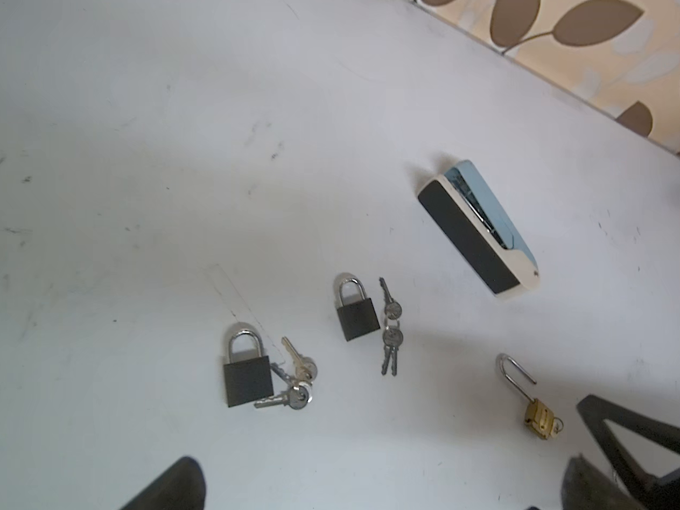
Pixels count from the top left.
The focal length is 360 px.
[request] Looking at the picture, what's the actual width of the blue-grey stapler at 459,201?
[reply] 64 mm
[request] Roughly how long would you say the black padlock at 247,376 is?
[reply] 51 mm
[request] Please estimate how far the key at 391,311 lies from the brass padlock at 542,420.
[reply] 193 mm
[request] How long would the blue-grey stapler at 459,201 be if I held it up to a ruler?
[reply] 140 mm
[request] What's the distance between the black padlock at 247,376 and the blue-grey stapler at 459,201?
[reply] 244 mm
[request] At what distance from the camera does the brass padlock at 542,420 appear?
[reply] 370 mm
